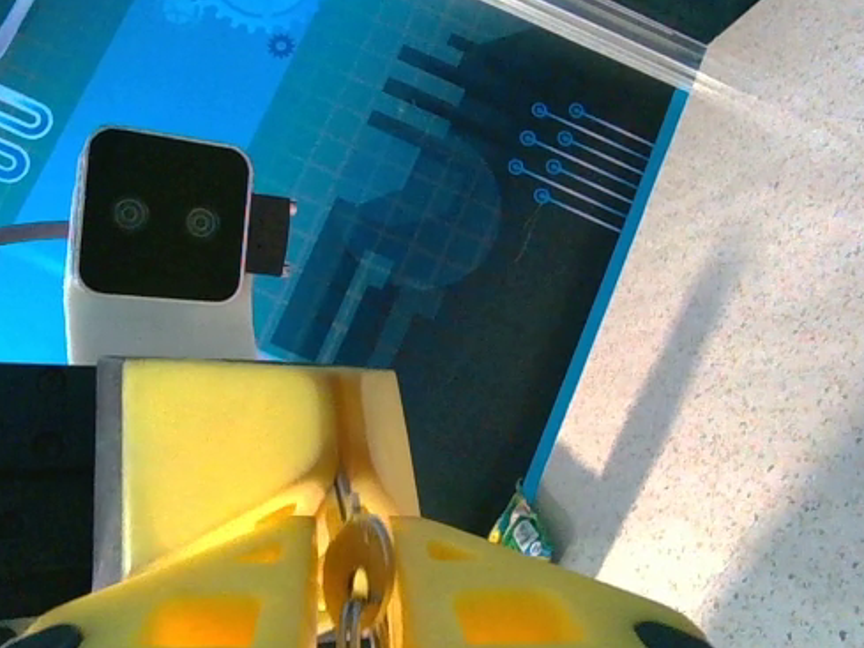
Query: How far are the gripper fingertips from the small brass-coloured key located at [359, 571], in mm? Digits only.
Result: 10
